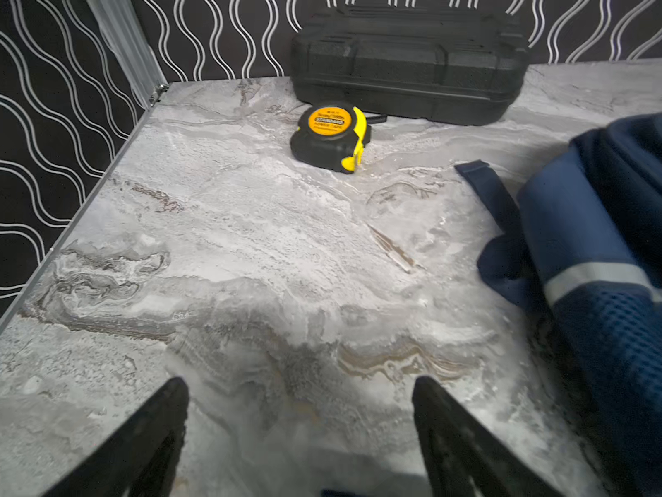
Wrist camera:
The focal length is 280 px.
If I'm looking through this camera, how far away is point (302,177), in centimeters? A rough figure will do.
approximately 28 centimeters
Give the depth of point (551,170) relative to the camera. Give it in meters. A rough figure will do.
approximately 0.22 meters
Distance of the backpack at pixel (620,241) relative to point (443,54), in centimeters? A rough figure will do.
approximately 21 centimeters
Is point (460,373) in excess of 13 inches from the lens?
nope
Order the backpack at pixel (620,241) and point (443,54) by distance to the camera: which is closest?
the backpack at pixel (620,241)
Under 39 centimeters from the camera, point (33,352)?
yep
